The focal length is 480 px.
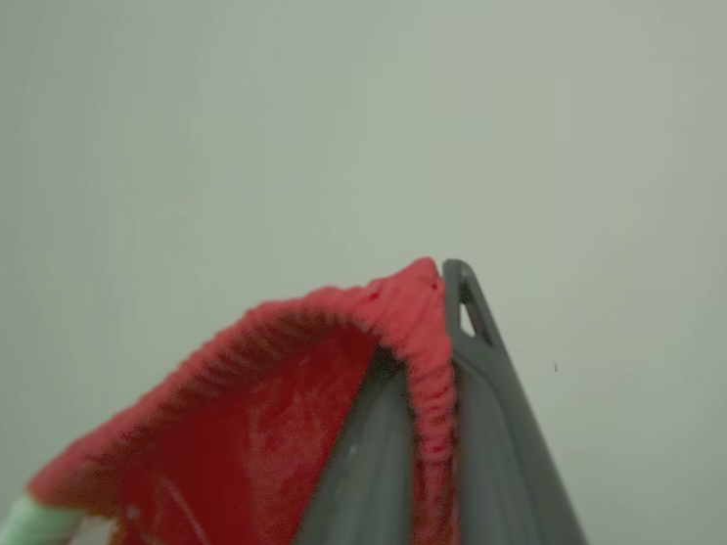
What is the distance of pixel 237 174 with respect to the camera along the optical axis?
0.51 meters

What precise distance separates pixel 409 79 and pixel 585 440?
411mm

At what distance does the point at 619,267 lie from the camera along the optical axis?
0.47 meters

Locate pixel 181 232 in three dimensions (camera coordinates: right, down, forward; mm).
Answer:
(-188, -43, 521)

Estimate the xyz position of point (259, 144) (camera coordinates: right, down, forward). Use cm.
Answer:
(-10.7, -13.3, 50.1)

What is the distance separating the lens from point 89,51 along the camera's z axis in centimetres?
50.3

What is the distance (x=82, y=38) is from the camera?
0.50 m

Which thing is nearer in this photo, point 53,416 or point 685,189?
point 685,189

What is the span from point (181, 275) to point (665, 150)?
517 mm

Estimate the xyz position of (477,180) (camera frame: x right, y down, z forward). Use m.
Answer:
(0.115, -0.095, 0.476)

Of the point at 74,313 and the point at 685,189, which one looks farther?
the point at 74,313

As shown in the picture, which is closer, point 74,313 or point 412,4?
point 412,4

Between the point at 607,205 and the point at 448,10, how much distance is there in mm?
257

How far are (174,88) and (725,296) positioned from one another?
0.61 m

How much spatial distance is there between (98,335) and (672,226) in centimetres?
60.6

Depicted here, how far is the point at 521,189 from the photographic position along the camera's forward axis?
0.47 metres

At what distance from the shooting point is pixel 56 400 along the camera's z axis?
1.767 feet

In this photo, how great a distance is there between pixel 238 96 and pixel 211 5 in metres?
0.09

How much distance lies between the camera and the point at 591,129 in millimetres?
454

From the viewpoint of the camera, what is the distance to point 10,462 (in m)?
0.54

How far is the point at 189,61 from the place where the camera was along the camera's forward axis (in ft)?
1.62
